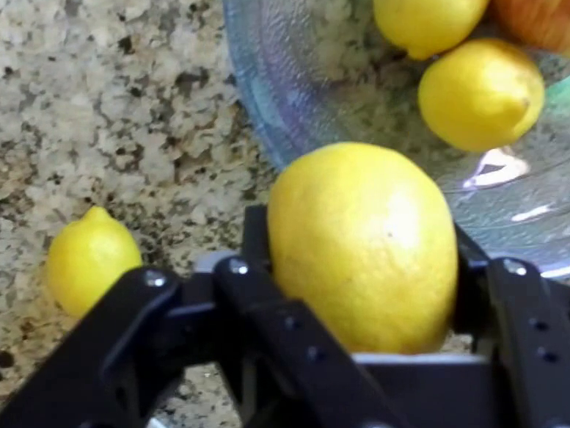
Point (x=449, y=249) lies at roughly 14.1 centimetres from the camera.
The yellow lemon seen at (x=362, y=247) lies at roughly 12.8 centimetres from the camera.
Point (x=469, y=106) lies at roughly 27.7 centimetres from the camera.
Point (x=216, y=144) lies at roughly 34.5 centimetres from the camera.
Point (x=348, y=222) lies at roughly 13.0 centimetres from the camera.
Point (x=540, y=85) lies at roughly 28.6 centimetres from the camera.
